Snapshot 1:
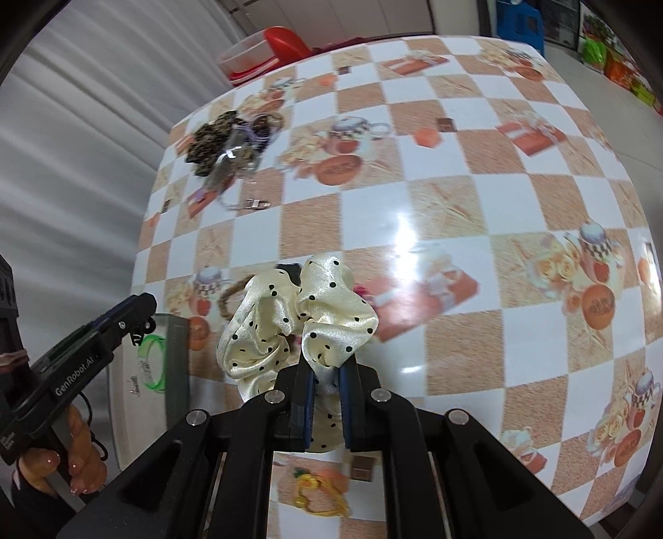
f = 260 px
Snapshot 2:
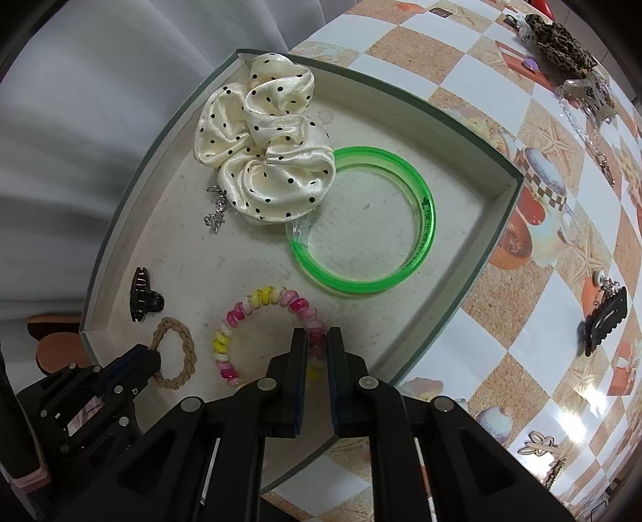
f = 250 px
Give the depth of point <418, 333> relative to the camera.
It's roughly 10.6 cm from the lens.

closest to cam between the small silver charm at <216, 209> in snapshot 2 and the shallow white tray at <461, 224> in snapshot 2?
Pretty sure it's the shallow white tray.

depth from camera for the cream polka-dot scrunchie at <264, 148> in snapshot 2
Maybe 10.9 cm.

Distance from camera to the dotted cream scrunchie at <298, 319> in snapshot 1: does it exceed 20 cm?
no

